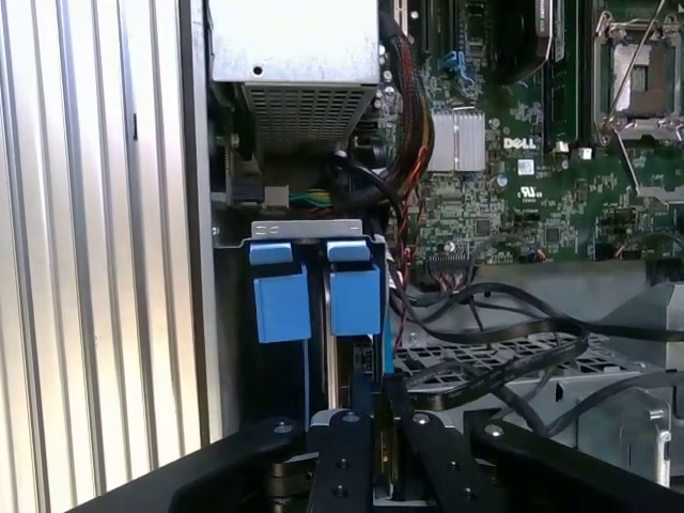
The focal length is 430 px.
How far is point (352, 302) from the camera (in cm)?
17.2
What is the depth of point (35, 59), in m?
0.288
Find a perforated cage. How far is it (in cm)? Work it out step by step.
Pixel: (295, 117)
Edge pixels: (255, 117), (357, 120)
Apparent span = √((357 - 255)² + (120 - 117)²) = 102 px
Actual span ≈ 5.0 cm
Depth = focal length × actual span / apparent span = 430 × 5.0 / 102 = 21.1 cm
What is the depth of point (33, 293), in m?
0.294
